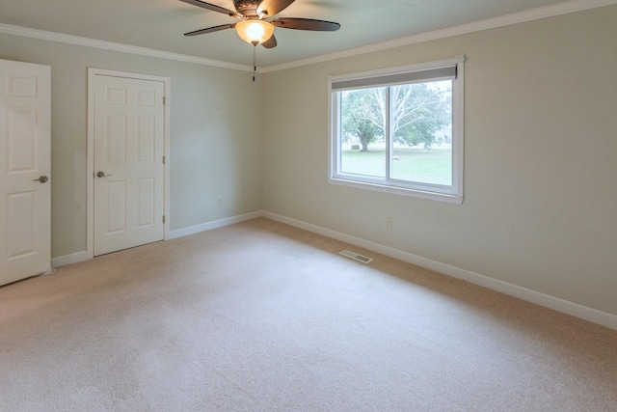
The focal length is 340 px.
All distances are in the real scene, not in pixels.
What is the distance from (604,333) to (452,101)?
2.26m

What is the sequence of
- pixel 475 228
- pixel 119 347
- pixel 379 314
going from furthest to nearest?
1. pixel 475 228
2. pixel 379 314
3. pixel 119 347

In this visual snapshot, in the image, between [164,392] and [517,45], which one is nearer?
[164,392]

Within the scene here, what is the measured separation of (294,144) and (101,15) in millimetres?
2786

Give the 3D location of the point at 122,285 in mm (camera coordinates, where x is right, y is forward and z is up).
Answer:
(-1752, 3188, -746)

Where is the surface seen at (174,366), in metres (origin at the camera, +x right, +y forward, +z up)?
(-0.81, 2.06, -0.97)

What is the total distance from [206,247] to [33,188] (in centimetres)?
184

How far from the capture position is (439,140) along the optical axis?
3.53 meters

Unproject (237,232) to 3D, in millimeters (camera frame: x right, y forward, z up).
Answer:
(-1032, 4918, -379)

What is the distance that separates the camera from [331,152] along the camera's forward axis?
15.0ft

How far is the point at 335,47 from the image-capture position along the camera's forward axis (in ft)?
13.1

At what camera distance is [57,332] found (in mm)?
2385

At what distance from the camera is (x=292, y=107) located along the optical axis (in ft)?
16.5

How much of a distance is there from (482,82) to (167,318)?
3.37 meters

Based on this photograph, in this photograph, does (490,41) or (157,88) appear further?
(157,88)

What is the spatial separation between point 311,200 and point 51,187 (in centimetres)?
308

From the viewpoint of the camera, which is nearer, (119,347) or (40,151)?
(119,347)

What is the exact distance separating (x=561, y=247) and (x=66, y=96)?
4.89m

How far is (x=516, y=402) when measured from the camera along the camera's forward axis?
179cm

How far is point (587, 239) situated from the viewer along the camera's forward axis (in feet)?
8.55

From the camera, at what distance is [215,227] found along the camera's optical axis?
5121 mm

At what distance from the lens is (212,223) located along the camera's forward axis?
5.09 meters

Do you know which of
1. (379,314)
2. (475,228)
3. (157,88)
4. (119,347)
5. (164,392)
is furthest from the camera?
(157,88)
